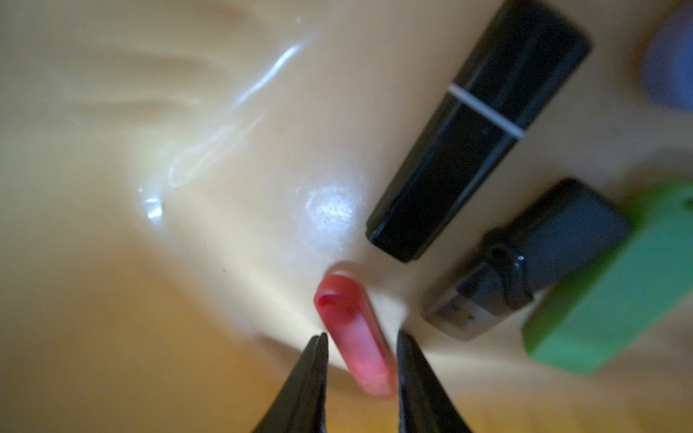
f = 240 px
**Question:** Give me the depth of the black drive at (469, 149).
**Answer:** ~2.2 inches

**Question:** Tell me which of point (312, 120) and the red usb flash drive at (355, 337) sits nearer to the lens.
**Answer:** point (312, 120)

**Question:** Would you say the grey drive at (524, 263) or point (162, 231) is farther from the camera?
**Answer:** point (162, 231)

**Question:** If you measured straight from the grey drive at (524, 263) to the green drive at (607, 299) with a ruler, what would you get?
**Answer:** ~0.9 inches

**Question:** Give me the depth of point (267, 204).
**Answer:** ~3.0 inches

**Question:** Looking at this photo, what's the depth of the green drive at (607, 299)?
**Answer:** ~2.5 inches

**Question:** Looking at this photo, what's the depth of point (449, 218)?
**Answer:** ~2.5 inches

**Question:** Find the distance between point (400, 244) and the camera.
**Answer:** ~2.7 inches

